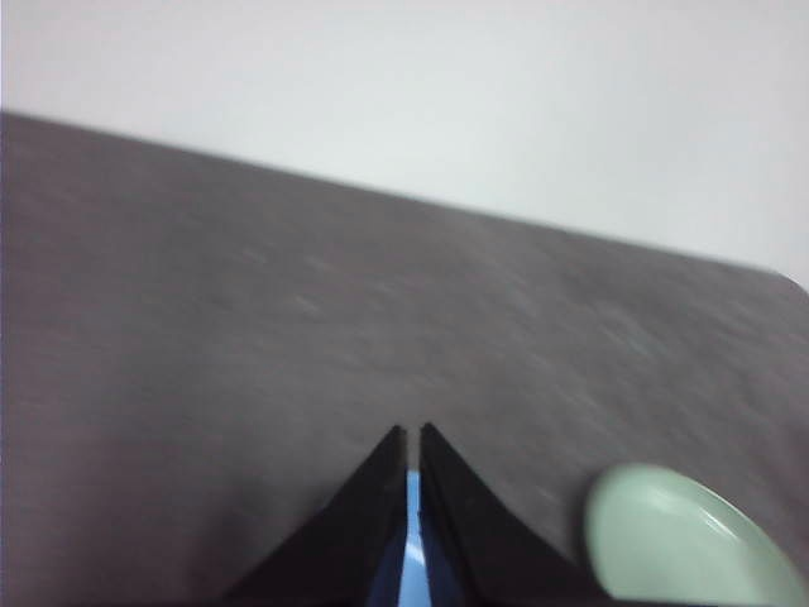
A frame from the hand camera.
1. Measured only along the gripper's pointing direction, how far away from the fingertips is the plate at pixel (664,538)? I need it in cm.
27.5 cm
2. Horizontal alignment with the plate at pixel (664,538) requires moving which way, left or right?
Right
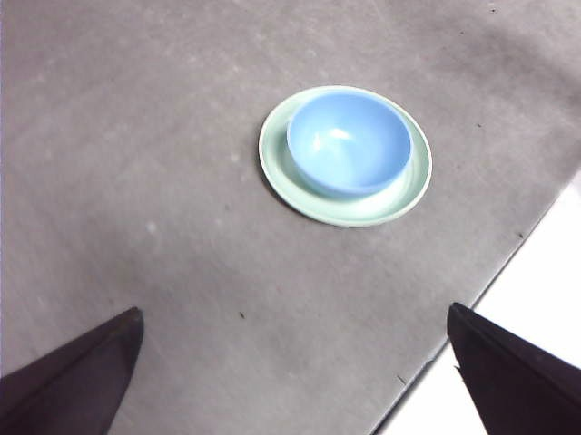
3. Measured only along the gripper's pointing direction, how far away from the fingertips is the plate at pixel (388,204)? I need it in cm.
34.3 cm
4. Horizontal alignment with the bowl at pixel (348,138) requires moving which way, left or right?
Right
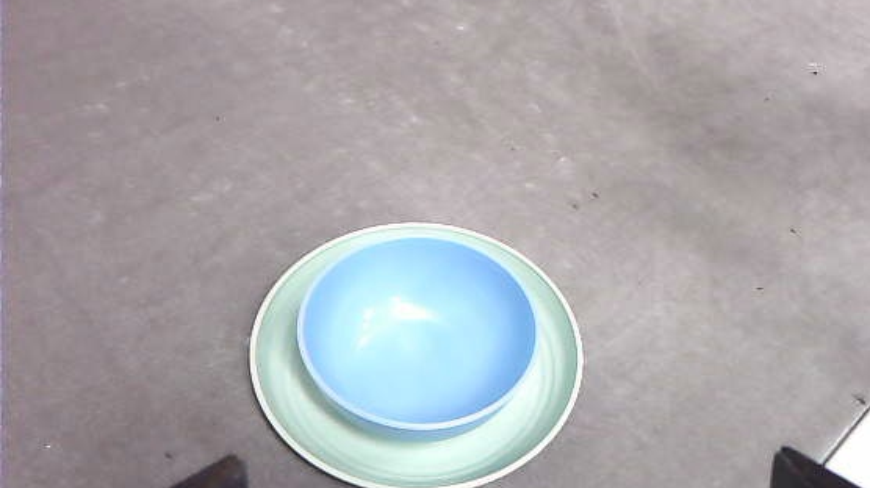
5. Measured only along the gripper's pointing direction, how far away from the fingertips is the plate at pixel (370,460)? I need it in cm.
24.4 cm
6. Horizontal alignment with the bowl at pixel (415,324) requires moving which way, left or right?
Left
